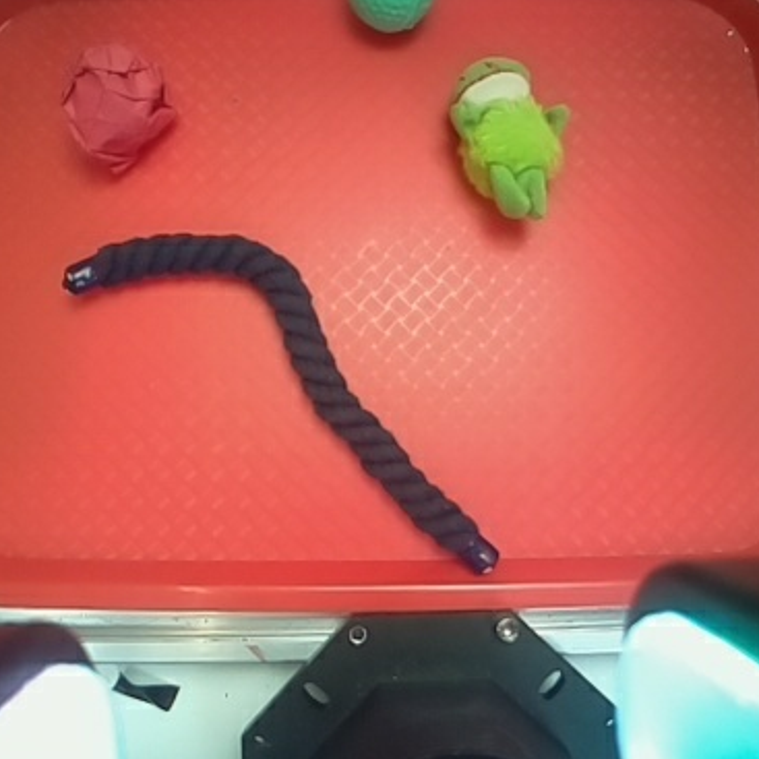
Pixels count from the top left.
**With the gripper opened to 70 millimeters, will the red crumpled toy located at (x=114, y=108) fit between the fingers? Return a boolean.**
True

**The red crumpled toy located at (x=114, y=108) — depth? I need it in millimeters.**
277 millimeters, roughly.

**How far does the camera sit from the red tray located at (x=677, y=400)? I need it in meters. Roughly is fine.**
It's 0.30 meters away.

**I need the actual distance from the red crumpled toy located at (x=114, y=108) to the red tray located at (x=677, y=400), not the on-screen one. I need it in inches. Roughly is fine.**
approx 11 inches

